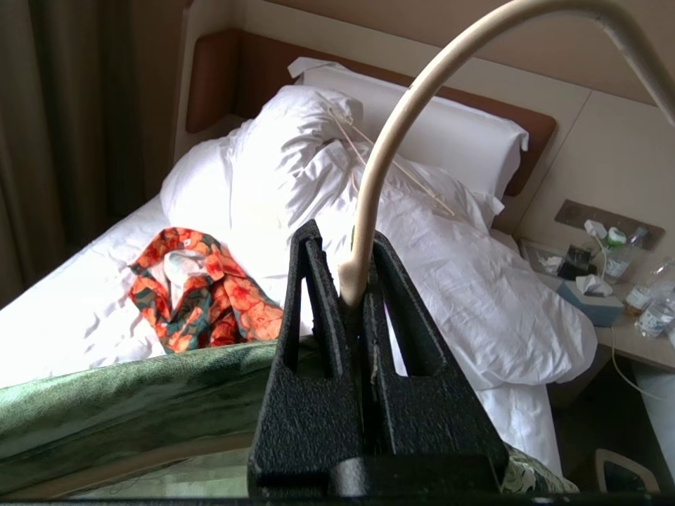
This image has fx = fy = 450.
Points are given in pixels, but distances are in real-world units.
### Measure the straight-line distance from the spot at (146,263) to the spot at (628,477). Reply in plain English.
1.43 m

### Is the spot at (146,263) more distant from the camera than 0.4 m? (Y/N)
Y.

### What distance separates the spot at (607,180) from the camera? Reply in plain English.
I'd estimate 1.61 m.

